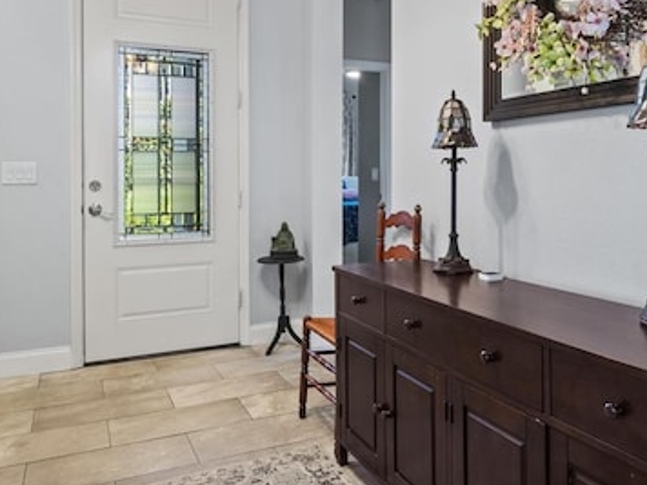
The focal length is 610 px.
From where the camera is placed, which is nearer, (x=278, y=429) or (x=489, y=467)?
(x=489, y=467)

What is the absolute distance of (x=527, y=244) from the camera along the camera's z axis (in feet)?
6.95

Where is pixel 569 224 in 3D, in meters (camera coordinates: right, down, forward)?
(0.79, -0.06, 1.92)

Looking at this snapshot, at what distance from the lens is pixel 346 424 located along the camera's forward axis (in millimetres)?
2427

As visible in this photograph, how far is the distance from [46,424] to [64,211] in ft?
4.10

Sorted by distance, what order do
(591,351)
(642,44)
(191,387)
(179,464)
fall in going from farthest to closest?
(191,387)
(179,464)
(642,44)
(591,351)

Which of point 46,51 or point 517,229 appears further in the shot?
point 46,51

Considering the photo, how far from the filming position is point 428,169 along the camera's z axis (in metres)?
2.70

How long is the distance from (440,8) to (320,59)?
1570 millimetres

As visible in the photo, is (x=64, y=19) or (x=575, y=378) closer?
(x=575, y=378)

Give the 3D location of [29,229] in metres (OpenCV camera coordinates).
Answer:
(-1.67, -0.09, 3.65)

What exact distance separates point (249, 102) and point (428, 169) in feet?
5.81

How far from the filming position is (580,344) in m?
1.32

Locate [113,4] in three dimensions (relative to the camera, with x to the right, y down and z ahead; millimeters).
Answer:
(-1257, -1438, 3668)

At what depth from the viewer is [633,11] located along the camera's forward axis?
1587 mm

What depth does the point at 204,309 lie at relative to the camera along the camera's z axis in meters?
4.09

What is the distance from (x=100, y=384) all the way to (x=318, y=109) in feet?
6.86

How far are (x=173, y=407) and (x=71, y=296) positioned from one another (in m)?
1.08

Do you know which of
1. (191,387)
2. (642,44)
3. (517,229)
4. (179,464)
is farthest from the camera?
(191,387)

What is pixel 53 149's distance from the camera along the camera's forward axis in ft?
12.0

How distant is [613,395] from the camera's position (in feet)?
4.04

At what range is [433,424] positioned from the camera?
185cm

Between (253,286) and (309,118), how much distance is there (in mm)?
1185
